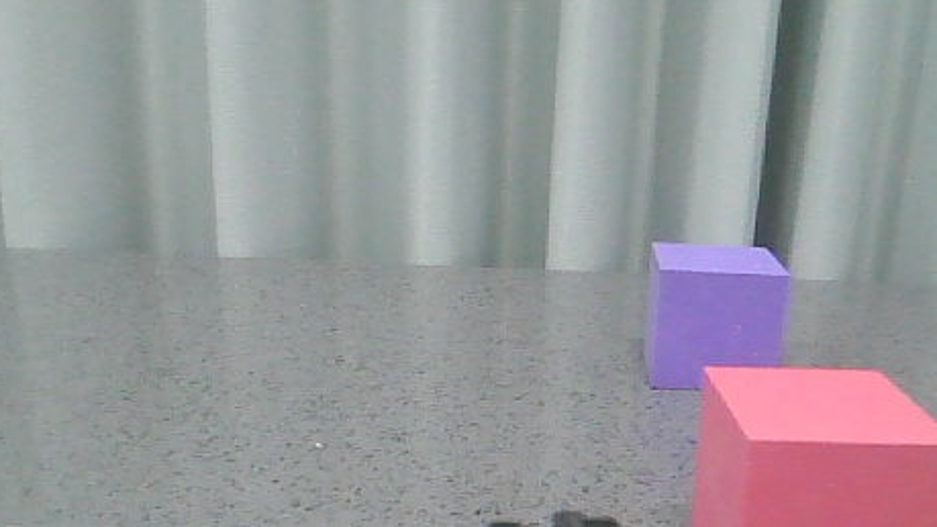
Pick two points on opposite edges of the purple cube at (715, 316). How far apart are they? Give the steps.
True size ≈ 6.4 cm
Opposite edges: (648, 314), (783, 320)
Size in the image = sqrt((783 - 648)^2 + (320 - 314)^2) = 135 px
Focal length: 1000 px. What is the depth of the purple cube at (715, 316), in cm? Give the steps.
Depth = focal length * true size / size in the image = 1000 * 6.4 / 135 = 47.4 cm
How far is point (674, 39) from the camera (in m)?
0.69
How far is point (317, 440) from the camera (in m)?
0.41
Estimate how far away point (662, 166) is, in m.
0.72
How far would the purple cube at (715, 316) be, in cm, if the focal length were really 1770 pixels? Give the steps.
Depth = focal length * true size / size in the image = 1770 * 6.4 / 135 = 83.9 cm
